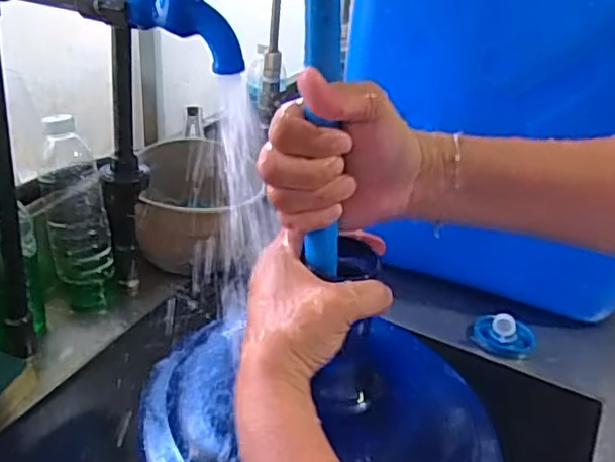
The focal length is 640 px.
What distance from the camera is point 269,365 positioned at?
365 millimetres

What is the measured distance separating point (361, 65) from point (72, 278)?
38.0cm

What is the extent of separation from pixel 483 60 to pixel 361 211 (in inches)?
11.91

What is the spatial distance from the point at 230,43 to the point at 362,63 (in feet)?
1.09

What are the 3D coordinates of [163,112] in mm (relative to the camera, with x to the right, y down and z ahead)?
(-220, -179, 935)

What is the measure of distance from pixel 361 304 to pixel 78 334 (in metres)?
0.37

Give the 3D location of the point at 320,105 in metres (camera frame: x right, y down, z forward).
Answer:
(0.006, -0.068, 0.342)

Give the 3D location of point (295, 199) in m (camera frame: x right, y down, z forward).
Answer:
(-0.008, -0.019, 0.371)

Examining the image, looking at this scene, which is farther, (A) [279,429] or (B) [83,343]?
(B) [83,343]

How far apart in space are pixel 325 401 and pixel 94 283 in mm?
345

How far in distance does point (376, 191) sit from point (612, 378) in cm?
40.1

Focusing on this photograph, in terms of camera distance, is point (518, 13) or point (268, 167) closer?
point (268, 167)

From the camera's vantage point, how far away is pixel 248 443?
34.3 cm

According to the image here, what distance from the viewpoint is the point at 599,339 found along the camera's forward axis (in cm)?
71.4

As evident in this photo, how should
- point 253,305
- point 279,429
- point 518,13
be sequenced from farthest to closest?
point 518,13 → point 253,305 → point 279,429

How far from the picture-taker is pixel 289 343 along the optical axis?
14.57 inches

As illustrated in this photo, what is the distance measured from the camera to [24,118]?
759 mm

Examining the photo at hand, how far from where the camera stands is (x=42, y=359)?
0.61 m

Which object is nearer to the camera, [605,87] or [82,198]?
[605,87]

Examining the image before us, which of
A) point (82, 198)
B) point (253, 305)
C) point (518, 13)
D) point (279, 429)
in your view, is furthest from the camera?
point (82, 198)

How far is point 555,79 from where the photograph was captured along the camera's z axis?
61.3cm

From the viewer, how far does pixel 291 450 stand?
0.34m

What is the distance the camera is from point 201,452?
412 millimetres
